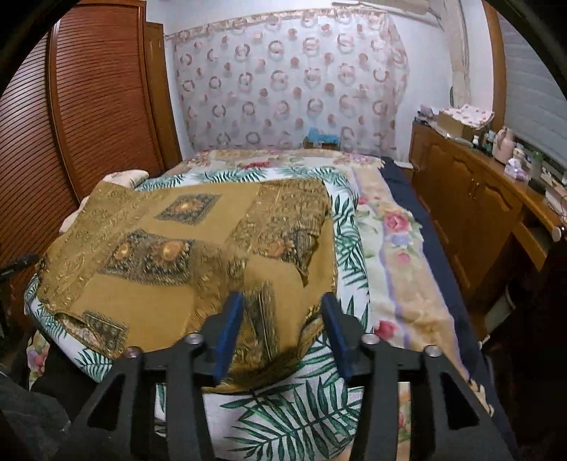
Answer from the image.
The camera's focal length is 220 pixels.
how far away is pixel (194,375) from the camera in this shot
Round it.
2 inches

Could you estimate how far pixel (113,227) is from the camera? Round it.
13 inches

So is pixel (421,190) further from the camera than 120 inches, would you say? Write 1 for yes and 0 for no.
0

